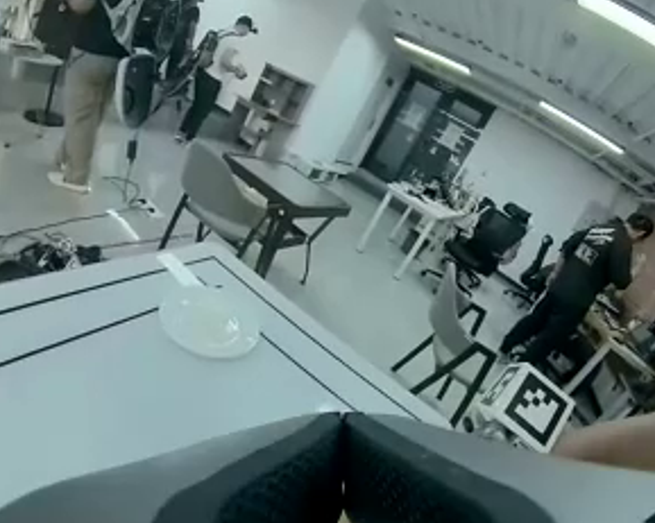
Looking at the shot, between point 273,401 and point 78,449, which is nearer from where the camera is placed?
point 78,449

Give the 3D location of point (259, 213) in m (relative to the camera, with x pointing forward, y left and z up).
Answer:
(1.562, 0.315, 0.219)

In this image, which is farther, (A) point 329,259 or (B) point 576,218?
(B) point 576,218

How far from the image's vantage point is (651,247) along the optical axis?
142.56 inches

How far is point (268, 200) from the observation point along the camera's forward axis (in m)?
1.802

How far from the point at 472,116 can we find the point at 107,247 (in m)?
5.135

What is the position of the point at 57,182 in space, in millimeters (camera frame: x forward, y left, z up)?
(2034, 1894, 540)

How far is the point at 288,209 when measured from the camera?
68.93 inches

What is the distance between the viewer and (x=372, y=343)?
236.3 cm

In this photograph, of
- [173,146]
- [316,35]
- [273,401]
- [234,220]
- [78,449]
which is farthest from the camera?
[316,35]

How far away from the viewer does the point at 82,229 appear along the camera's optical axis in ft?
5.865

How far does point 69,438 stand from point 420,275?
3.862 meters

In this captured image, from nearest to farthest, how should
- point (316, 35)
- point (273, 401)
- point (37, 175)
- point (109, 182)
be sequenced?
point (273, 401) → point (37, 175) → point (109, 182) → point (316, 35)

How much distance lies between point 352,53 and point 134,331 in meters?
5.156

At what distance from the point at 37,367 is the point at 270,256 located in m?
1.631

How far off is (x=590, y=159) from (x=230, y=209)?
218.77 inches

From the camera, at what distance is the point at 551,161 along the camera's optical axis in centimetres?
462.8

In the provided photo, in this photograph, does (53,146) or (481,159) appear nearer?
(53,146)

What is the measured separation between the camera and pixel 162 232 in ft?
7.084

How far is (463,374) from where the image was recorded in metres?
1.569

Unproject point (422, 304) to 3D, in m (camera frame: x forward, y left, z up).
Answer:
(3.282, -0.932, -0.427)

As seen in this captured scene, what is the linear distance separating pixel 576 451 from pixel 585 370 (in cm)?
334.2

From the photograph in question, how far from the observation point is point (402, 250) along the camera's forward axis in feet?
14.335
